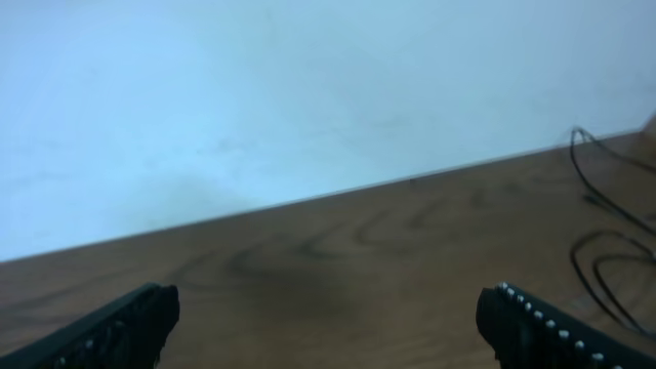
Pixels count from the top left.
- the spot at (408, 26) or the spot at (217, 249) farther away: The spot at (217, 249)
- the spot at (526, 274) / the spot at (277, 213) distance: 41.2 cm
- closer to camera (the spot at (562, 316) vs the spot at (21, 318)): The spot at (562, 316)
